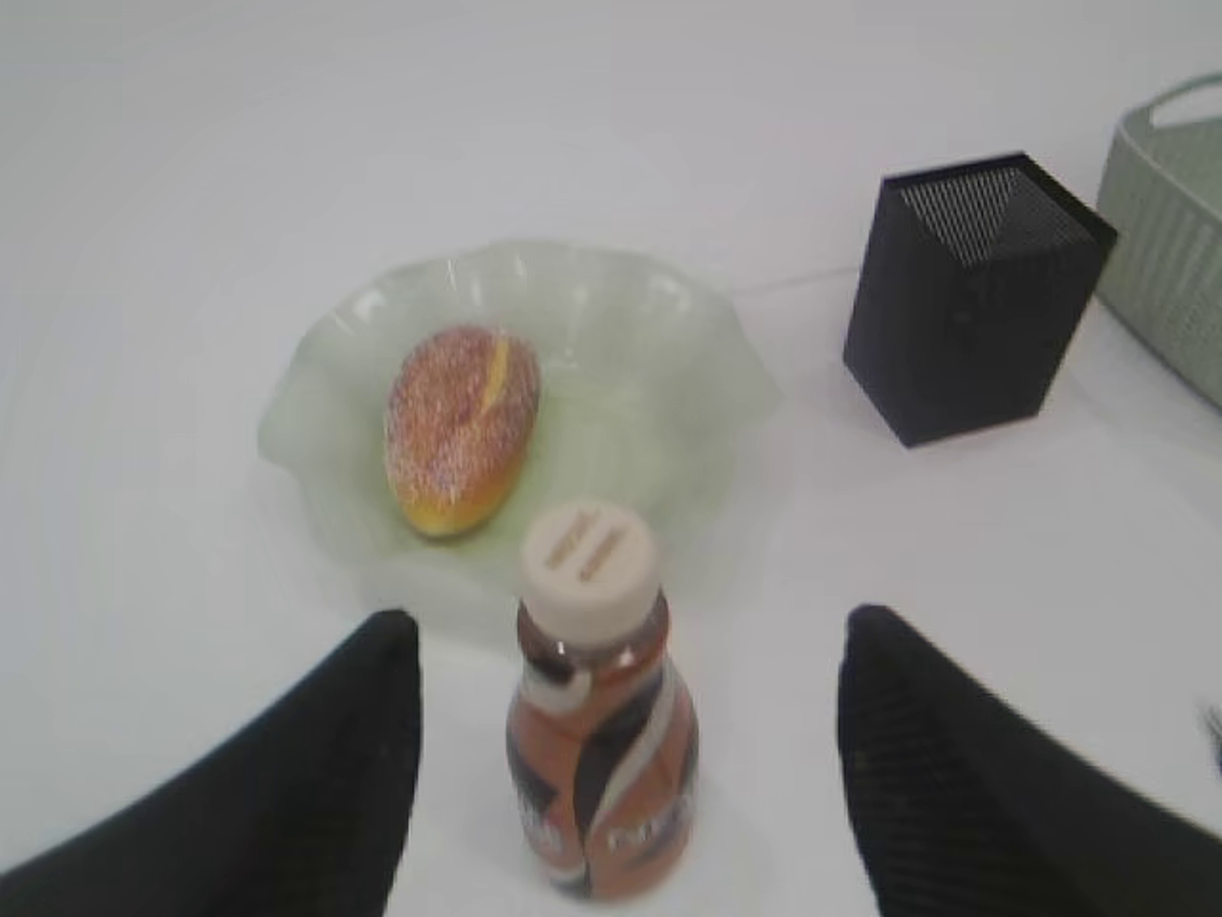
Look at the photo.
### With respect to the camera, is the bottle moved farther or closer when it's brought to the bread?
farther

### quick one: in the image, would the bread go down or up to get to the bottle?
down

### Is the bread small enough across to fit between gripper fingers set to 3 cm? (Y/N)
N

